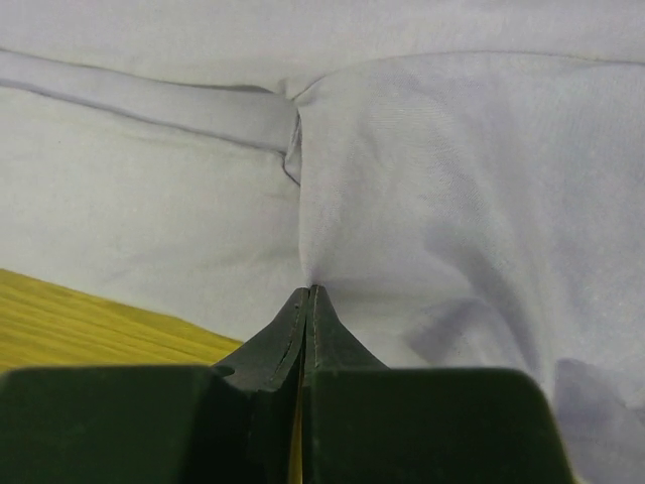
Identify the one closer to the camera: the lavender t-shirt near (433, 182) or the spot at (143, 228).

lavender t-shirt near (433, 182)

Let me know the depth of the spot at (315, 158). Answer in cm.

17.6

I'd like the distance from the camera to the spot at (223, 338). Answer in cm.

23.0

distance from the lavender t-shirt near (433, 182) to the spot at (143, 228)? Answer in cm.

15.5

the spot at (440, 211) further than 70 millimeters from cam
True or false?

true

